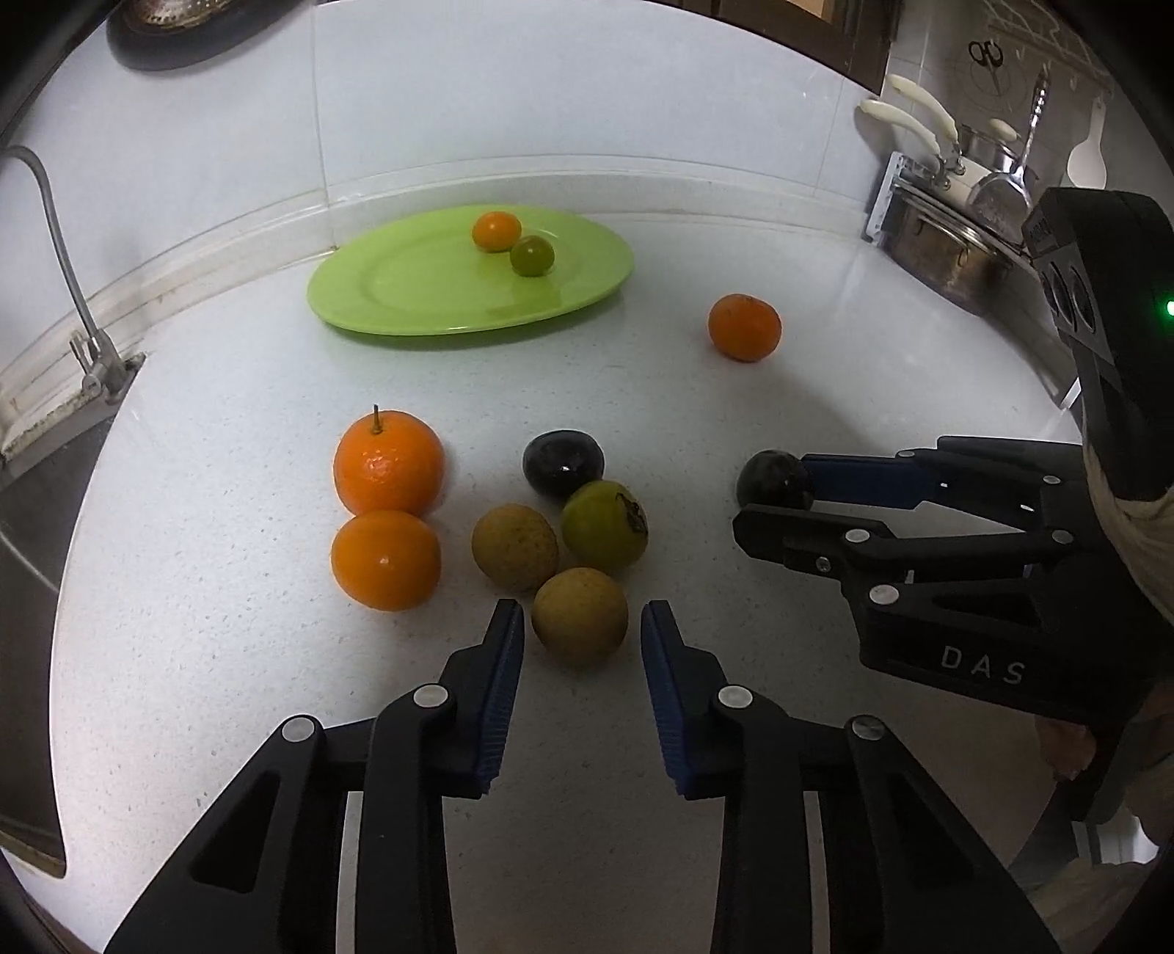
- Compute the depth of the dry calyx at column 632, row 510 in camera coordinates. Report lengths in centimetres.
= 13.4
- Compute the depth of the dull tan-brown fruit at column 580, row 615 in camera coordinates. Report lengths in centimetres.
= 11.6
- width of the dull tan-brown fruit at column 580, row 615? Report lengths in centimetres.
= 2.7
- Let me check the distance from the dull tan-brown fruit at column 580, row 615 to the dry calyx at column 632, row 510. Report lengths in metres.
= 0.036
